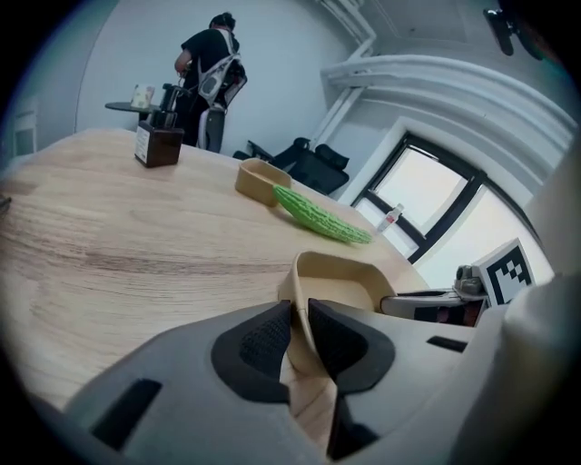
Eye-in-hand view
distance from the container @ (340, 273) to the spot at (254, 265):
10 centimeters
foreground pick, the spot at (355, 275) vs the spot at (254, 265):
the spot at (254, 265)
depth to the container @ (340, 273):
16 centimeters
